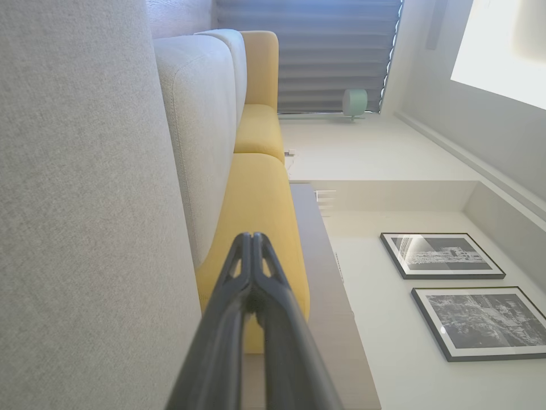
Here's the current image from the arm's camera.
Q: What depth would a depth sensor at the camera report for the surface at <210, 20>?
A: 283 cm
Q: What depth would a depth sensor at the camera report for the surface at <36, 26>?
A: 15 cm
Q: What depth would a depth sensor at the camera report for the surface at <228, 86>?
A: 122 cm
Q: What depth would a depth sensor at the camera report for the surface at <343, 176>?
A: 223 cm
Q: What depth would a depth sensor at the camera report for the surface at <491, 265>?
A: 177 cm
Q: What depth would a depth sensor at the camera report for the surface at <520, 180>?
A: 212 cm
